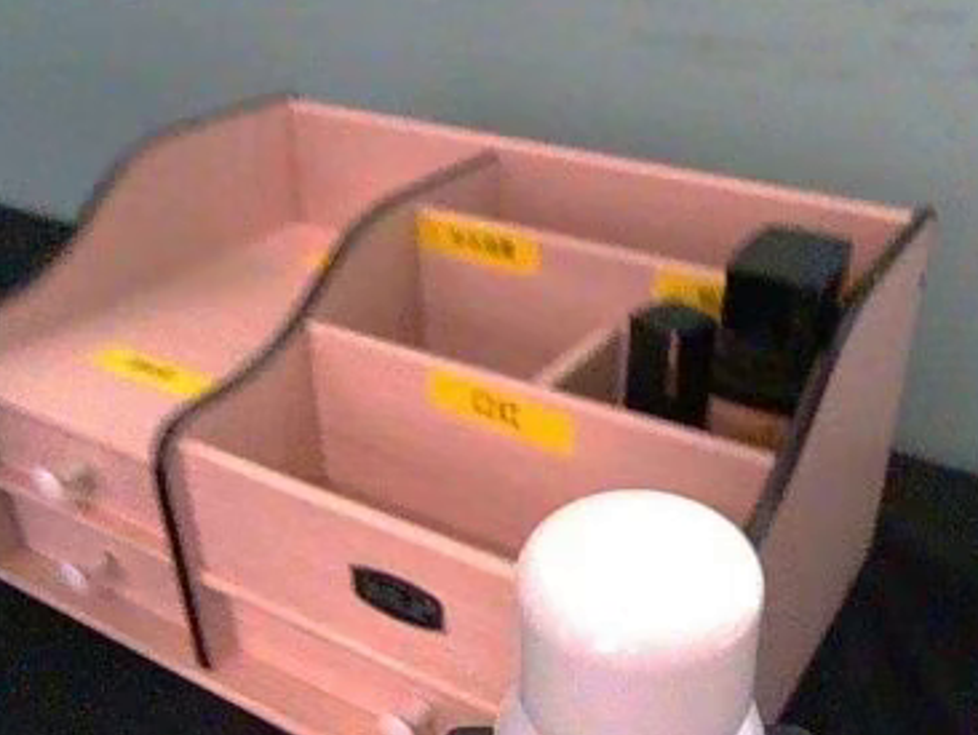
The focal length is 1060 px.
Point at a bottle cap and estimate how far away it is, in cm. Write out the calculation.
Position in the image: (642, 583)
Endpoints: (522, 630), (757, 630)
Apparent size = 757 - 522 = 235 px
Physical size ≈ 3.0 cm
Depth = focal length × physical size / apparent size = 1060 × 3.0 / 235 = 13.5 cm
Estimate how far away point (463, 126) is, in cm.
52.1
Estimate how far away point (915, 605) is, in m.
0.378
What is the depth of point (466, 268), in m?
0.370
